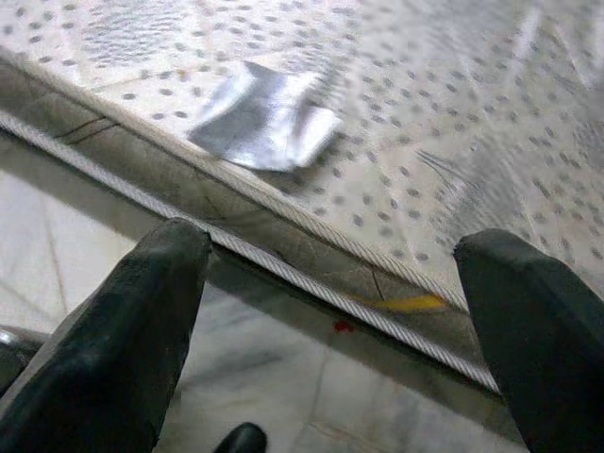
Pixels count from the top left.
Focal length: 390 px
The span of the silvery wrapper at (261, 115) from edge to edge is 9.7cm.
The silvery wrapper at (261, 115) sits 30.2cm from the camera.
